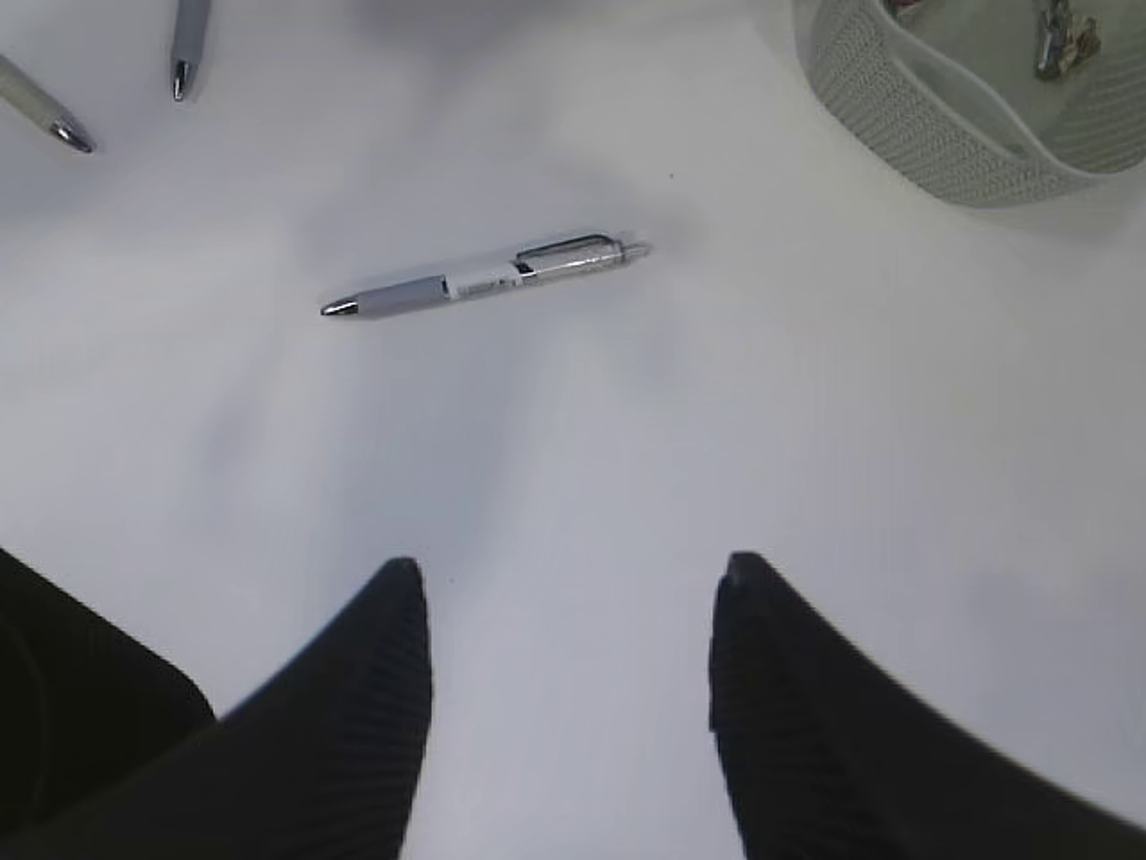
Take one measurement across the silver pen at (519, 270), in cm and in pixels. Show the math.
Real size ≈ 14.7 cm
Edge pixels: (325, 314), (641, 243)
Apparent size = √((641 - 325)² + (314 - 243)²) = 324 px
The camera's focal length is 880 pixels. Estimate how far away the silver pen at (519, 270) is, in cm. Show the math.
Depth = focal length × real size / apparent size = 880 × 14.7 / 324 = 39.9 cm
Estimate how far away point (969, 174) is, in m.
0.390
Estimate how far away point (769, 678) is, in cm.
9.4
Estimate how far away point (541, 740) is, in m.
0.383
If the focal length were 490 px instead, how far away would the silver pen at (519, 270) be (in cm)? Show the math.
Depth = focal length × real size / apparent size = 490 × 14.7 / 324 = 22.2 cm
